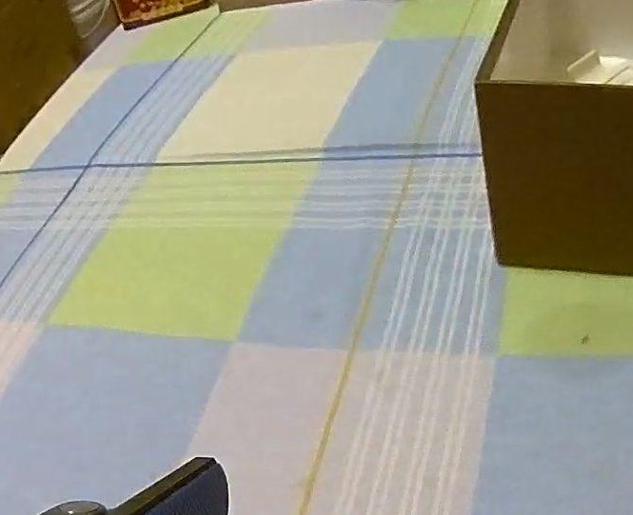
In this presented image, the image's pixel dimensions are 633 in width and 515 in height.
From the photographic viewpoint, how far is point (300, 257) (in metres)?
0.433

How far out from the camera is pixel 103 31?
169.9cm

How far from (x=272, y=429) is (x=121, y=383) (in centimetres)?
10.4

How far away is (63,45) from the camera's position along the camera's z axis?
1.535m

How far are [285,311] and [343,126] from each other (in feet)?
0.610

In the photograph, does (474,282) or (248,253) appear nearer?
(474,282)

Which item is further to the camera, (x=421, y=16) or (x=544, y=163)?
(x=421, y=16)

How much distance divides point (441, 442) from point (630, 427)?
0.087 meters

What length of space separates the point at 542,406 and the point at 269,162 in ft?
0.937

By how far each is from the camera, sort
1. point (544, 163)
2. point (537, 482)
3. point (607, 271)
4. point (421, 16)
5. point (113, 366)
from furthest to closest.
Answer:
point (421, 16), point (113, 366), point (607, 271), point (544, 163), point (537, 482)

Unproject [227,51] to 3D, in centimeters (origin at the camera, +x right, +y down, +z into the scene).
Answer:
(-9.2, -20.1, 68.2)

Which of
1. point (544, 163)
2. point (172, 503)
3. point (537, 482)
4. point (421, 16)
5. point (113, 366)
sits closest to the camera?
point (172, 503)

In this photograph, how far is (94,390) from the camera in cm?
39.3

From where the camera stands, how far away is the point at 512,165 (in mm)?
334

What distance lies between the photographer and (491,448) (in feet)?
0.993

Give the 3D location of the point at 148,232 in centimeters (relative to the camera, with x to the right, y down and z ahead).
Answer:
(-12.0, -1.8, 49.7)

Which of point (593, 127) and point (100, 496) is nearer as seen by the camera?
point (593, 127)

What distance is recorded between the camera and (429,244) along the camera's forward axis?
1.358 ft

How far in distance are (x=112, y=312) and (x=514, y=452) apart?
265 mm

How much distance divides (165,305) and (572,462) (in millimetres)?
258

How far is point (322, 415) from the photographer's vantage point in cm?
34.1

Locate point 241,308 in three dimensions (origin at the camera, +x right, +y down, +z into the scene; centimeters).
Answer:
(-4.4, 2.9, 41.2)

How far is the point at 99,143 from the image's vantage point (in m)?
0.615
